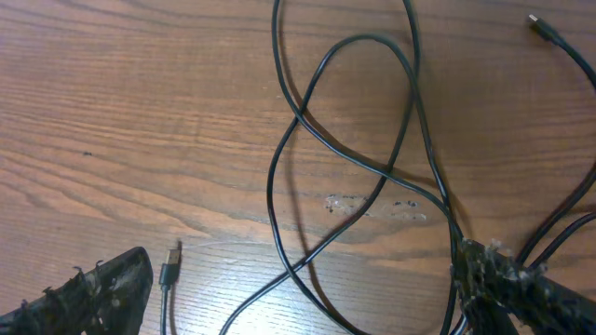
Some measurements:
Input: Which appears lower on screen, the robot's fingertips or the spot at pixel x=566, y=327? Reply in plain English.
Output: The spot at pixel x=566, y=327 is lower in the image.
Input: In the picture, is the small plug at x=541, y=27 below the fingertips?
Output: No.
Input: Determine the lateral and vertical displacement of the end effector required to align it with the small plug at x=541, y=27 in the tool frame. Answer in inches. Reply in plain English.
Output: Move the gripper 7.7 inches to the right and 2.9 inches up.
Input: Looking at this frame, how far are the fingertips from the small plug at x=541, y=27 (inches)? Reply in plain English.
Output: About 11.2 inches.
